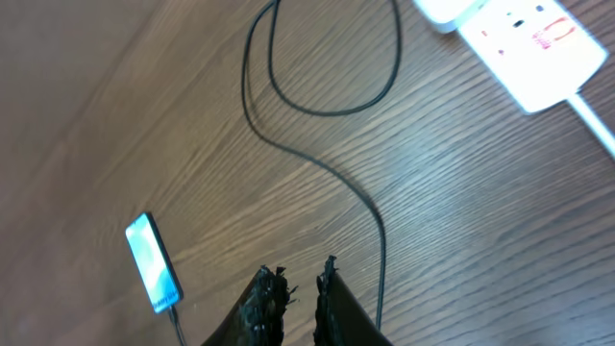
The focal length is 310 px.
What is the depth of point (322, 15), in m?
0.374
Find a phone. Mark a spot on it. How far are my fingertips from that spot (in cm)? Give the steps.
Where the fingertips would meet: pixel (304, 286), depth ≈ 9.5 cm
Phone: pixel (159, 277), depth ≈ 51.0 cm
Forward = object depth - fingertip depth = 51.0 - 9.5 = 41.5 cm
Right of the fingertips ≈ -24.0 cm
Down from the fingertips ≈ 13.9 cm
Straight-line distance = sqrt(forward^2 + right^2 + down^2) = sqrt(41.5^2 + (-24.0)^2 + 13.9^2) = 49.9 cm
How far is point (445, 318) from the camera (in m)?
0.314
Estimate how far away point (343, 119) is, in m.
0.363
